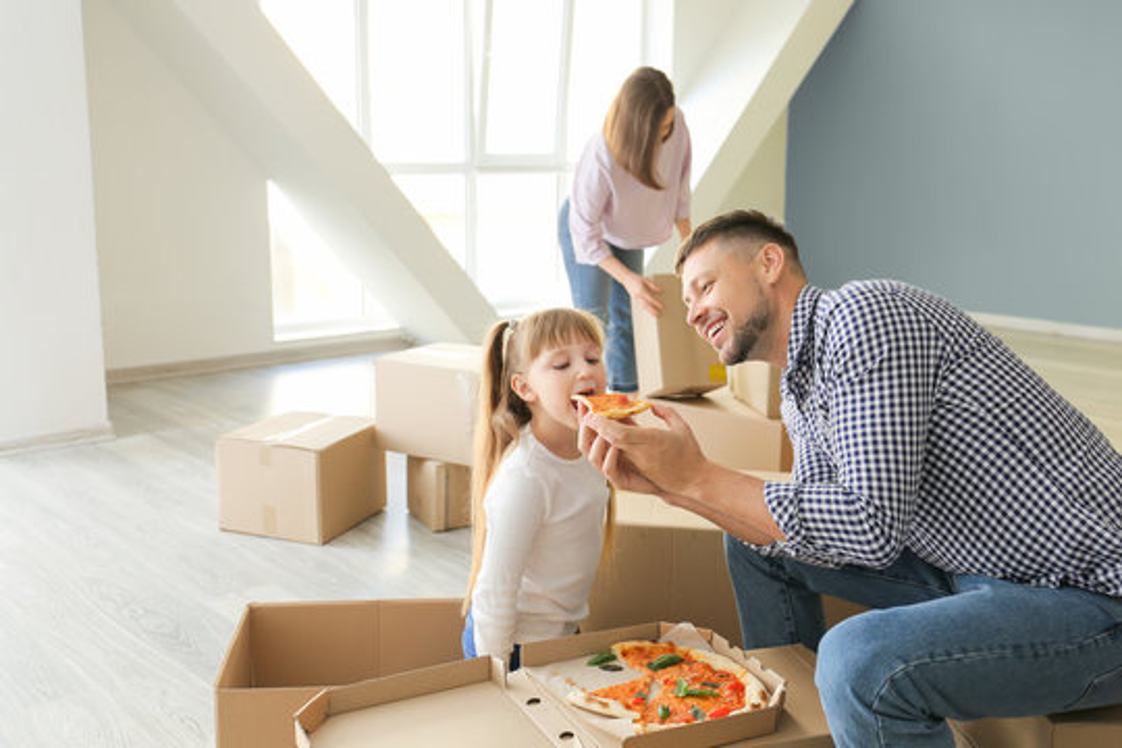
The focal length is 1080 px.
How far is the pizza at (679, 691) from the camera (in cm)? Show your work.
Endpoints: (567, 693), (768, 693)
True size: about 27.2 cm
Size in pixels = 768 - 567 = 201 px
Distance = focal length * true size / size in pixels = 1080 * 27.2 / 201 = 146.1 cm
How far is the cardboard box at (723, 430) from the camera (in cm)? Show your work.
Endpoints: (672, 401), (788, 471)
True size: about 36.5 cm
Size in pixels = sqrt((788 - 672)^2 + (471 - 401)^2) = 135 px
Distance = focal length * true size / size in pixels = 1080 * 36.5 / 135 = 292.0 cm
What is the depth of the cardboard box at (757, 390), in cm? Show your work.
Endpoints: (763, 362), (764, 417)
True size: about 14.8 cm
Size in pixels = sqrt((764 - 763)^2 + (417 - 362)^2) = 55 px
Distance = focal length * true size / size in pixels = 1080 * 14.8 / 55 = 290.6 cm
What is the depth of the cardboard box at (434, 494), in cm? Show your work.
Endpoints: (437, 460), (437, 532)
True size: about 20.8 cm
Size in pixels = 532 - 460 = 72 px
Distance = focal length * true size / size in pixels = 1080 * 20.8 / 72 = 312.0 cm
